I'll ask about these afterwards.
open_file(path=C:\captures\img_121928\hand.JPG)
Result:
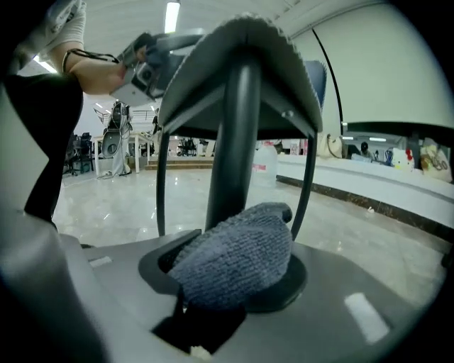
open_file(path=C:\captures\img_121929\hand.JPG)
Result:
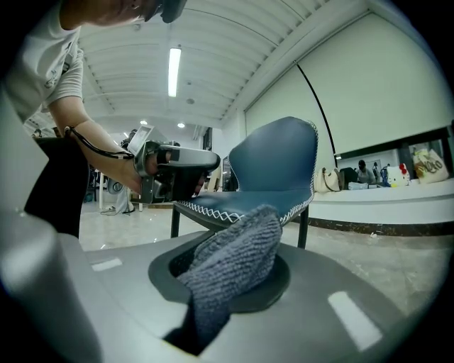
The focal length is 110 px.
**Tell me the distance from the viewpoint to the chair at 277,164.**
~434 mm

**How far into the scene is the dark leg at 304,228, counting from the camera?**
~289 mm

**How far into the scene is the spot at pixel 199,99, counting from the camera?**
~2592 mm

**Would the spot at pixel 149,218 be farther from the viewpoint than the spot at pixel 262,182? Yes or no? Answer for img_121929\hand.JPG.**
yes

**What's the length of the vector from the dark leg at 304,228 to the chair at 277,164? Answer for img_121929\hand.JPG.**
~271 mm

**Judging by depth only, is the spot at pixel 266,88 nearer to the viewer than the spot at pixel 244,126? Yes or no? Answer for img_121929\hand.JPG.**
yes

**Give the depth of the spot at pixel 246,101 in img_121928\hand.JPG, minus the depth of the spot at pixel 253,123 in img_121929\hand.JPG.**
-2340 mm

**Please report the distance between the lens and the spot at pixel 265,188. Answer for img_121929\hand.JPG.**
~470 mm

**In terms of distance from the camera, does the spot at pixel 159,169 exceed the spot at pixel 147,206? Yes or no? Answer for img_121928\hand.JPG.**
no

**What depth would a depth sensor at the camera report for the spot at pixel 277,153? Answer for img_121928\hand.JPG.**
~1132 mm

